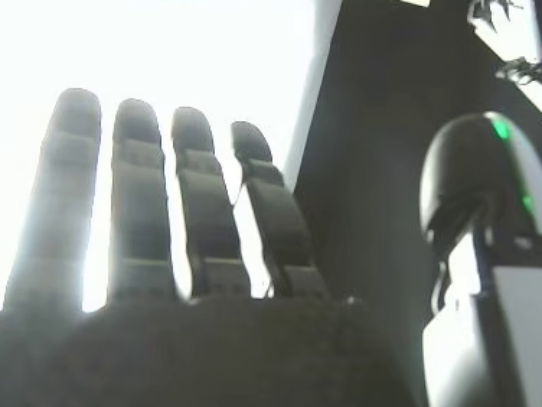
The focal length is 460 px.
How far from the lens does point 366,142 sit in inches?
34.95

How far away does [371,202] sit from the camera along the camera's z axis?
88.2 cm

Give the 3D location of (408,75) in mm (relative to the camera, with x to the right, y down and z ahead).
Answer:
(260, -240, 872)

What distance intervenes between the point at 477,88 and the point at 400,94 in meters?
0.141

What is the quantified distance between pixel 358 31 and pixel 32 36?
572 millimetres

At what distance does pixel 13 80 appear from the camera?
1.936ft

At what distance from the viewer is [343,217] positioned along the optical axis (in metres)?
0.896

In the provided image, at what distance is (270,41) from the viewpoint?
2.560 ft

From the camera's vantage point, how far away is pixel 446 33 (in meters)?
0.858

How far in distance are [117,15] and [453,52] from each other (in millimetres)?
585

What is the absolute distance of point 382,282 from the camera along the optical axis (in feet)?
2.856

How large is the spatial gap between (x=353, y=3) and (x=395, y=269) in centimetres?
51.7

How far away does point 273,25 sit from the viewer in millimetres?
772

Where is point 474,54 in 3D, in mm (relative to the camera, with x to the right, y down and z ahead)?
(376, -276, 844)

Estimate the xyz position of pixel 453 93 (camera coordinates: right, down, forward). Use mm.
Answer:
(338, -205, 850)

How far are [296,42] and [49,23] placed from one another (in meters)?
0.387

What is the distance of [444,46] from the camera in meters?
0.858
